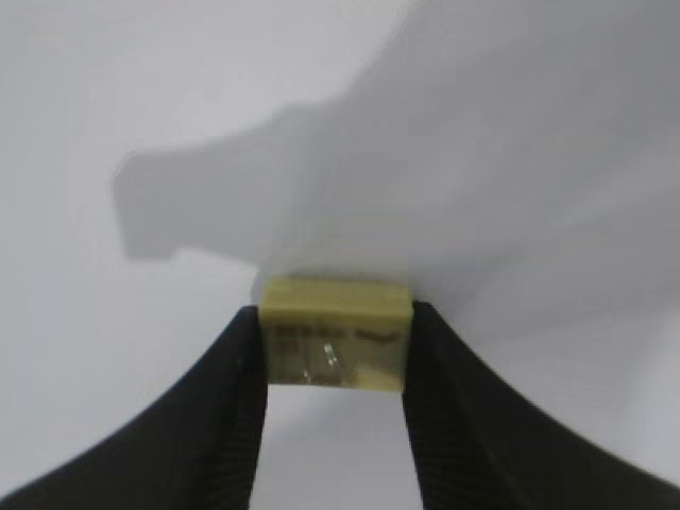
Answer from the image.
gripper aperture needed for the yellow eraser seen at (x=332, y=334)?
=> About 3.0 cm
